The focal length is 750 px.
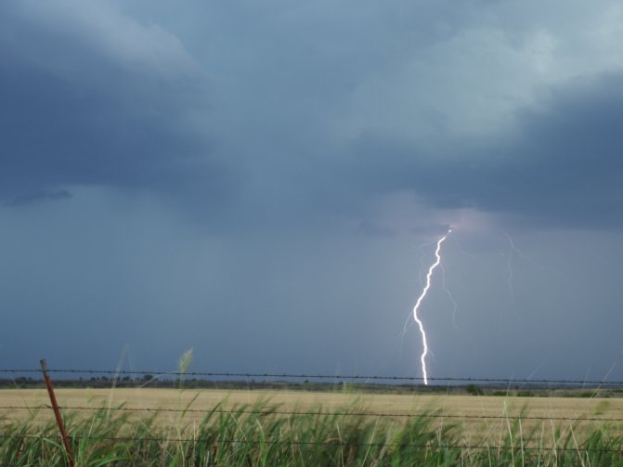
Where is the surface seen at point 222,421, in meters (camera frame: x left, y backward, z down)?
(0.86, -7.23, 1.81)

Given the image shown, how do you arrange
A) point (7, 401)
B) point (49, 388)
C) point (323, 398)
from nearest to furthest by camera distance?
point (49, 388), point (323, 398), point (7, 401)

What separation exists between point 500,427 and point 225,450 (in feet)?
9.49

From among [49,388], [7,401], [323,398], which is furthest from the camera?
[7,401]

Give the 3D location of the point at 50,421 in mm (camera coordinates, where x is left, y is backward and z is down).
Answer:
(2675, -7645, 1935)

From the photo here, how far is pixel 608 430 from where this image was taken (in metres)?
7.70

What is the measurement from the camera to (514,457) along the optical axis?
688 centimetres

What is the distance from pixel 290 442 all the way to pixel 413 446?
115 cm

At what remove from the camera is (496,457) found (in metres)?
6.99

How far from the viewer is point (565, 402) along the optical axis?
41.1m

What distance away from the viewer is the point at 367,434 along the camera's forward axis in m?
7.19

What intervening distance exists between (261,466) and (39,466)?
2.01 metres

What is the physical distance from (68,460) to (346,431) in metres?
2.61

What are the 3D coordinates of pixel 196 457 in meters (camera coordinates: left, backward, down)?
(1.08, -7.02, 2.10)

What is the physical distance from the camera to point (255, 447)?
23.1 feet

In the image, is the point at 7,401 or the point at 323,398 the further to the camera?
the point at 7,401

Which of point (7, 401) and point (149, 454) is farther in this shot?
point (7, 401)

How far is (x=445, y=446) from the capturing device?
7.13 meters

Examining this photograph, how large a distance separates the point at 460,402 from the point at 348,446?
34.7 meters

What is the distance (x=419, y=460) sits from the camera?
6.94 m

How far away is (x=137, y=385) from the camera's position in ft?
25.0

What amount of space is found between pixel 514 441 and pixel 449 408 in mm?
5575
